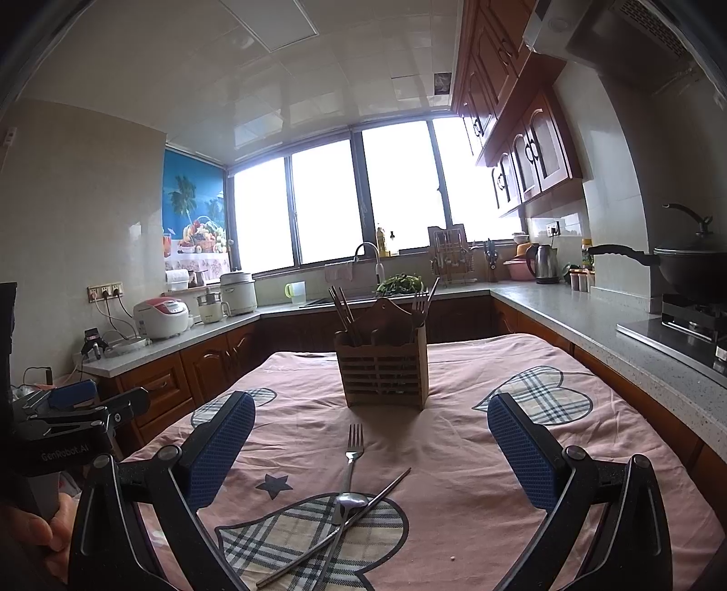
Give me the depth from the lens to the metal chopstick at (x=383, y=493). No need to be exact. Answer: The metal chopstick at (x=383, y=493) sits about 26 centimeters away.
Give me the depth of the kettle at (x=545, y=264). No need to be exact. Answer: The kettle at (x=545, y=264) sits about 134 centimeters away.
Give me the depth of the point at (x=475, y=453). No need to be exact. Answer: The point at (x=475, y=453) sits about 30 centimeters away.
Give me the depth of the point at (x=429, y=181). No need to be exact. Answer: The point at (x=429, y=181) sits about 211 centimeters away.
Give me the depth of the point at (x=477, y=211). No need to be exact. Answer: The point at (x=477, y=211) sits about 206 centimeters away.
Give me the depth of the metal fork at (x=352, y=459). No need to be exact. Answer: The metal fork at (x=352, y=459) sits about 33 centimeters away.
